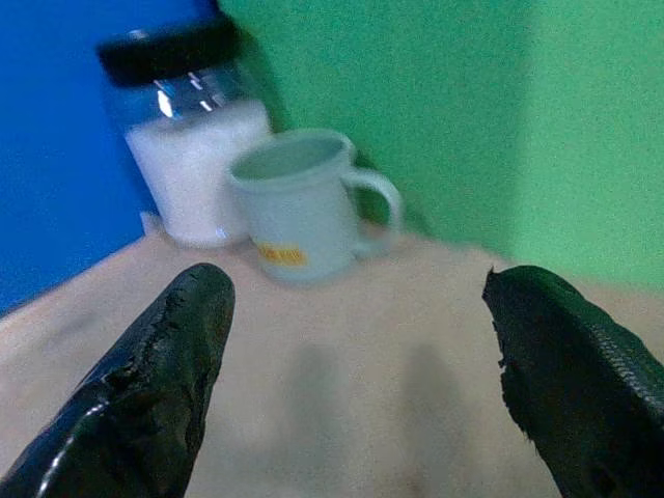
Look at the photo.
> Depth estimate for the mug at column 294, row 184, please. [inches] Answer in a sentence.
The distance between the lens and the mug at column 294, row 184 is 9.7 in.
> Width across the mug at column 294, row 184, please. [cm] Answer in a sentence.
Side to side, the width of the mug at column 294, row 184 is about 9.3 cm.
